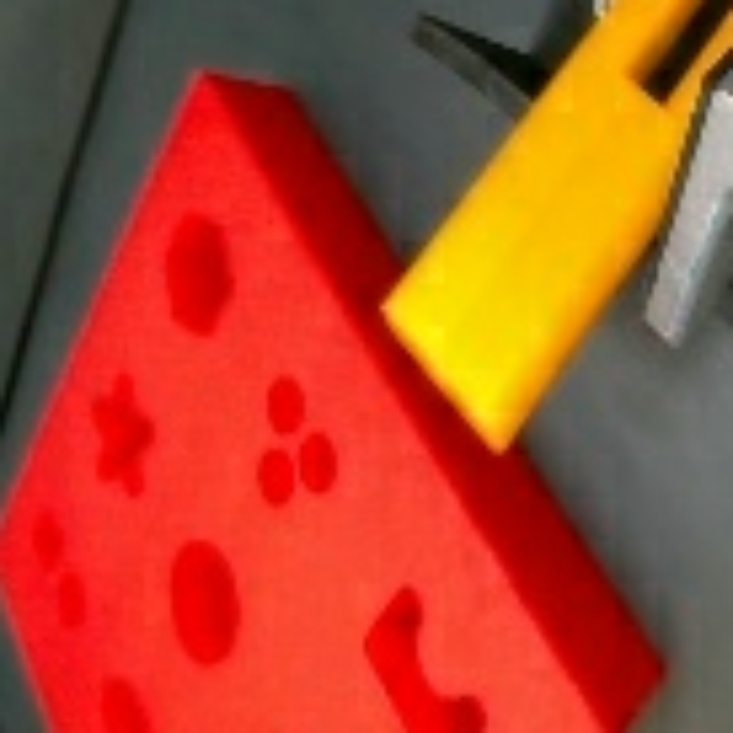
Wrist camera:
### Would you say the peg at x=569, y=200 sits under 8.4 centimetres away from the camera? Answer yes or no.
No.

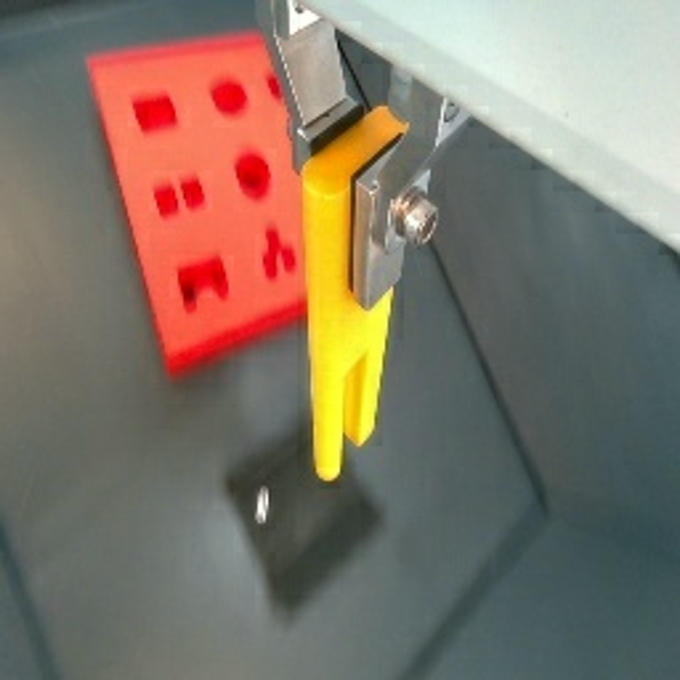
### Would you say the spot at pixel x=349, y=495 sits under 20 centimetres away from the camera? Answer yes or no.
No.

